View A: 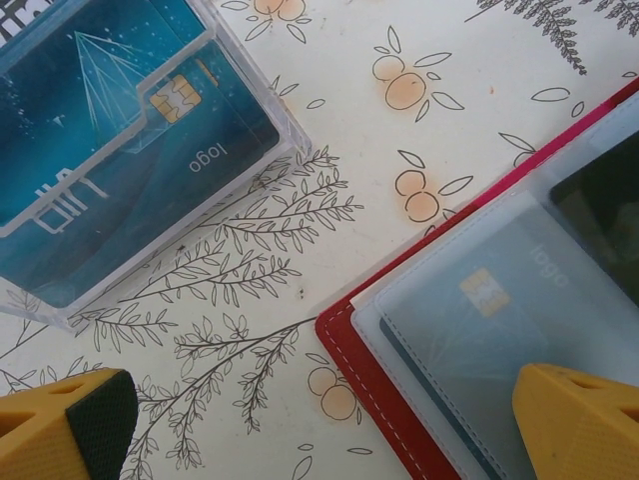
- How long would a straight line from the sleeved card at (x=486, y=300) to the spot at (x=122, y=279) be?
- about 11 cm
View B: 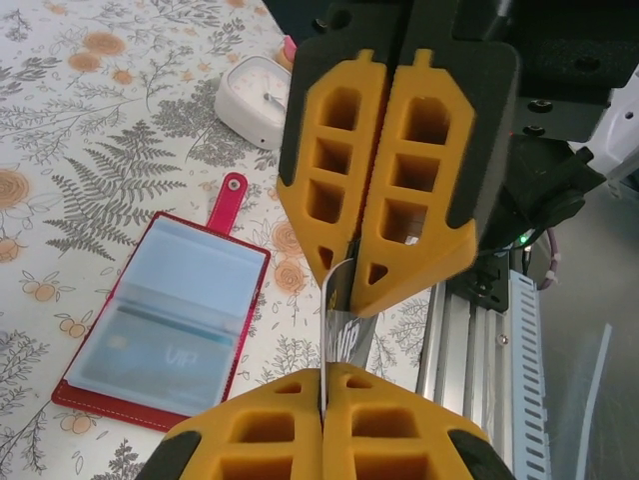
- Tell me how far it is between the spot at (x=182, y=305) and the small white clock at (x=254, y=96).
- about 23 cm
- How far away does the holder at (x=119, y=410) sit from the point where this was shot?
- about 25 cm
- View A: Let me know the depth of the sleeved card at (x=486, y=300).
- about 10 cm
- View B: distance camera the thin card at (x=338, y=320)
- about 10 cm
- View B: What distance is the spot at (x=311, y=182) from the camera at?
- about 10 cm
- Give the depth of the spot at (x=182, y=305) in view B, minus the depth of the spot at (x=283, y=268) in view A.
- 17 cm
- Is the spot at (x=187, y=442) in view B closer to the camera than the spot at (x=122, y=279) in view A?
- yes
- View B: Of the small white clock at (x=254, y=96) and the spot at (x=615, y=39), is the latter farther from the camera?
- no
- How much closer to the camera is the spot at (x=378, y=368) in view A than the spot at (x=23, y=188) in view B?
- 20 cm
